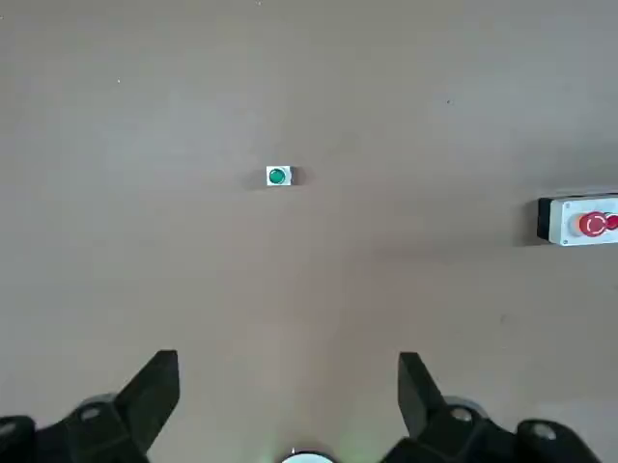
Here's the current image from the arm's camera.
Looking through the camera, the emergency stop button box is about 0.576 metres away.
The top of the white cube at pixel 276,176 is 0.059 metres above the table.
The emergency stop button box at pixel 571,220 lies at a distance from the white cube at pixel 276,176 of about 0.461 metres.
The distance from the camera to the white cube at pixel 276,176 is 0.575 metres.
